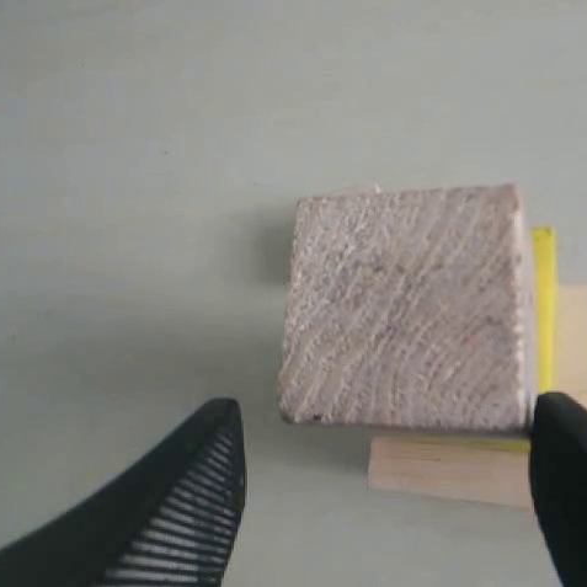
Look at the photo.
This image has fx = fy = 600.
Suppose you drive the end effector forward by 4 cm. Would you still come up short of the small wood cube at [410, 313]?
No
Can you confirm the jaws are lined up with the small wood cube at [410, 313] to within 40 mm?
Yes
